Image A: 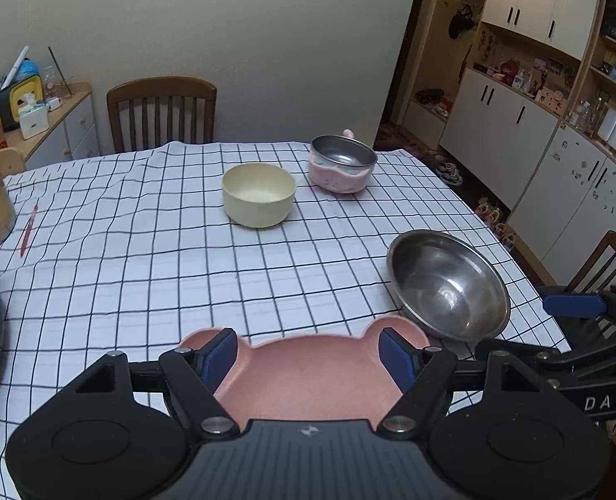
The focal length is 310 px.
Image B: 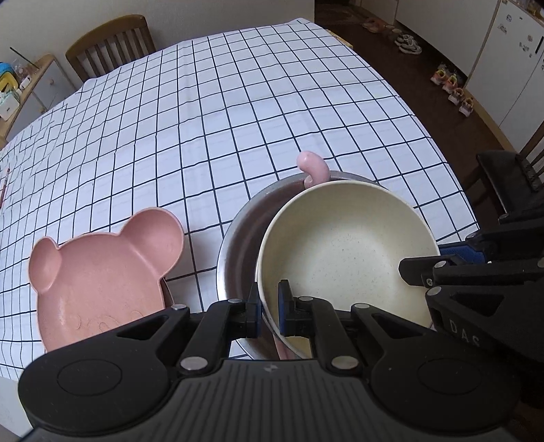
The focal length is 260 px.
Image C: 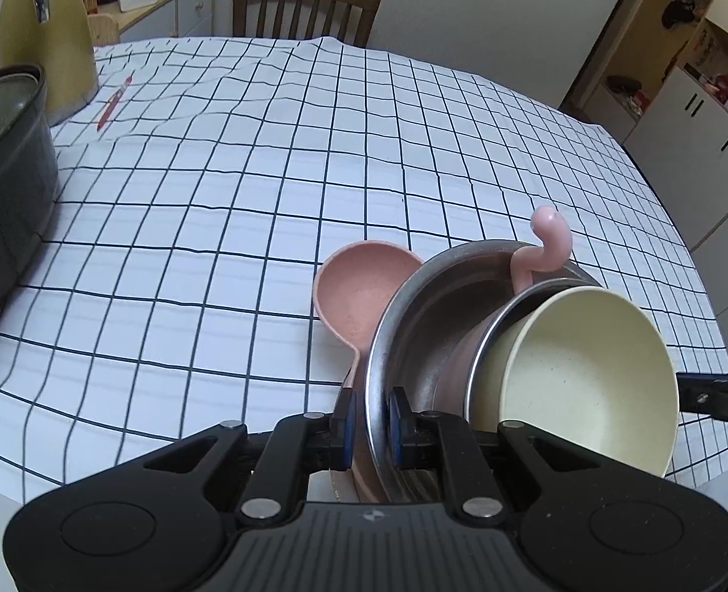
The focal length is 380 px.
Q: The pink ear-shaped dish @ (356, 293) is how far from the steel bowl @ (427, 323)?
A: Best guess: 5.8 centimetres.
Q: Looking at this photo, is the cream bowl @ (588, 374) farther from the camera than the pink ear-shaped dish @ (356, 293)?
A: no
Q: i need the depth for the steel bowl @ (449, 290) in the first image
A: Somewhere near 42.6 centimetres.
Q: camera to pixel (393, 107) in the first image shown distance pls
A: Pixel (393, 107) in the first image shown sits about 302.9 centimetres away.
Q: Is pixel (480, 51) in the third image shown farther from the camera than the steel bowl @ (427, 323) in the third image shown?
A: yes
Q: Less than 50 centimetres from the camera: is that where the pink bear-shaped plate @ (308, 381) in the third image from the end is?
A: yes
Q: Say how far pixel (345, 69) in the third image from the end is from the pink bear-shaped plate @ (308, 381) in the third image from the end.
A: Straight line: 126.8 centimetres.
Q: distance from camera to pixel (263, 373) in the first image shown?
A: The depth is 25.8 centimetres.
